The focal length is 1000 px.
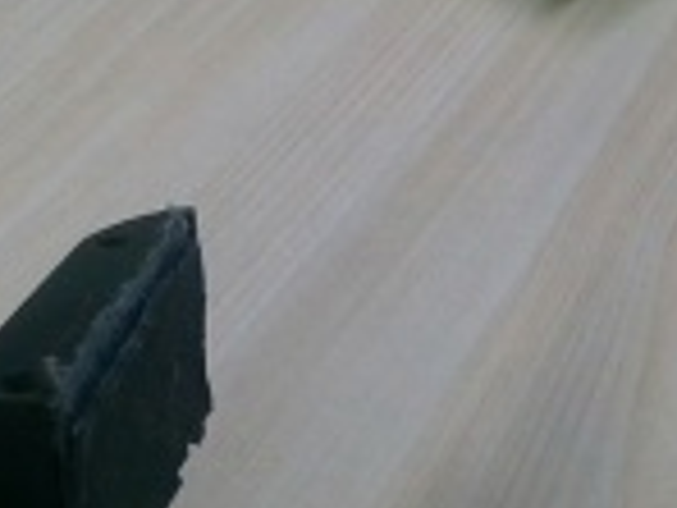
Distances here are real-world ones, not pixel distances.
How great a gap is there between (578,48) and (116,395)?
164 mm

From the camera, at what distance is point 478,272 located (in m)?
0.18

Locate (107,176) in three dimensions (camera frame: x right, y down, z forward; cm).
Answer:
(-4.2, -1.4, 18.5)

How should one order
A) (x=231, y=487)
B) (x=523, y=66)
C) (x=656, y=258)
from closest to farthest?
(x=231, y=487), (x=656, y=258), (x=523, y=66)

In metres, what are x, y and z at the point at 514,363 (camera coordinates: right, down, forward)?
(0.030, 0.019, 0.167)

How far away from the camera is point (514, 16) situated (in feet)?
0.72

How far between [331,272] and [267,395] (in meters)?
0.03

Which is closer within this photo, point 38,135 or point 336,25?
point 38,135

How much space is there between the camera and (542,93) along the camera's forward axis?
0.20 m

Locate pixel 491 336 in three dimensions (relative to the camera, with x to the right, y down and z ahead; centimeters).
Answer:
(2.7, 1.4, 17.0)

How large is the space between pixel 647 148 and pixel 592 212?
0.02 m

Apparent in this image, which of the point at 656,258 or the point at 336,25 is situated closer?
the point at 656,258

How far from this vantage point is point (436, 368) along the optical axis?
166mm

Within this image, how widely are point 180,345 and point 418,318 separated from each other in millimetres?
87

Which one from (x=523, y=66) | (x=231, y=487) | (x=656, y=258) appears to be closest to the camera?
(x=231, y=487)

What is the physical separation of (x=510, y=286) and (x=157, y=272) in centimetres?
10.0

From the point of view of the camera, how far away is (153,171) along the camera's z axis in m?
0.19

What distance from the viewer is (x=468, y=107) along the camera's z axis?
0.20 meters

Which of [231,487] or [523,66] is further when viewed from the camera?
[523,66]

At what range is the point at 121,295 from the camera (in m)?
0.08

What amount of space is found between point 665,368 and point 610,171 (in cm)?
4.4

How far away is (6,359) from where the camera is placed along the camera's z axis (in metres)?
0.07

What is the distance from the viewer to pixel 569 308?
17.4cm
